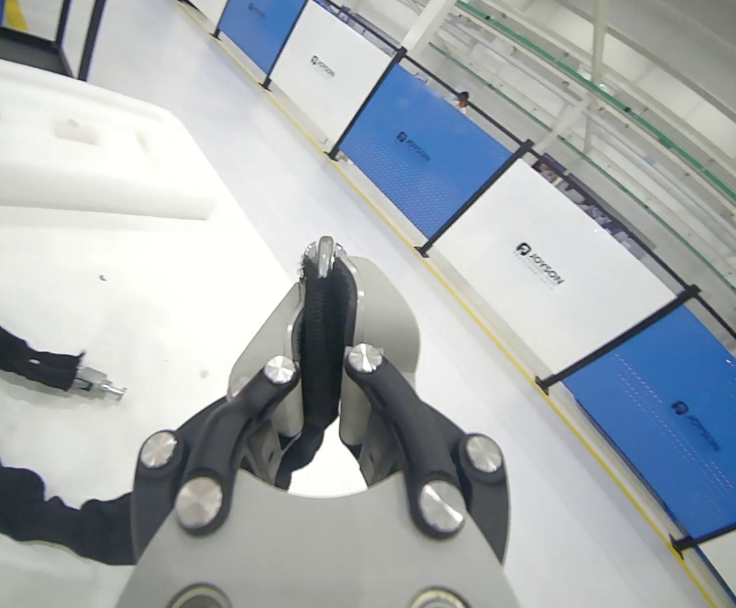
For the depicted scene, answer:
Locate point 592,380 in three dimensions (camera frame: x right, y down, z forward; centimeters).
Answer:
(163.1, 56.9, 253.2)

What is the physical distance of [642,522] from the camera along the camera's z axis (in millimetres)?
2240

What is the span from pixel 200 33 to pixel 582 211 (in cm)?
471.3

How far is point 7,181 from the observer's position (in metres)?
0.234

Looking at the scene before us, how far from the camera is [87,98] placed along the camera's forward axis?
35.8 cm

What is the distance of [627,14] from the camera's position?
4245mm

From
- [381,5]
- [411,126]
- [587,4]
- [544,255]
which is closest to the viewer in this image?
[544,255]

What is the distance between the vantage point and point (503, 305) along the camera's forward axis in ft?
9.046

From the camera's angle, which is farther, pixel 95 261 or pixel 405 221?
pixel 405 221

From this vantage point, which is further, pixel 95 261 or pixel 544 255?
pixel 544 255

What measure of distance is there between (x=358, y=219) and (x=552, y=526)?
219.0 cm

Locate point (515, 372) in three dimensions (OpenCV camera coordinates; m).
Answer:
(1.050, 0.502, 2.496)

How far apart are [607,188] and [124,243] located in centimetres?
676.1

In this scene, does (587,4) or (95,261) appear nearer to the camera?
(95,261)

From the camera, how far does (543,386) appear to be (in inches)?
102.67

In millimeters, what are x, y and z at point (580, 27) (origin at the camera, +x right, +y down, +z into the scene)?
(3209, -4098, 4628)

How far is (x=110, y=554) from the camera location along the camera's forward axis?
162 millimetres

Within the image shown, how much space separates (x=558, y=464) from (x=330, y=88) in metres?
3.798

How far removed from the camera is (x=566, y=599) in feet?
4.360

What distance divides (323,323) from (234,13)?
5.315 metres

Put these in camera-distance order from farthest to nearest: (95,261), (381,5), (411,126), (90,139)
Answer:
(381,5) → (411,126) → (90,139) → (95,261)

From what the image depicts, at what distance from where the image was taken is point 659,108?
4714 mm

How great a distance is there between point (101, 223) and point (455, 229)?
2.782m
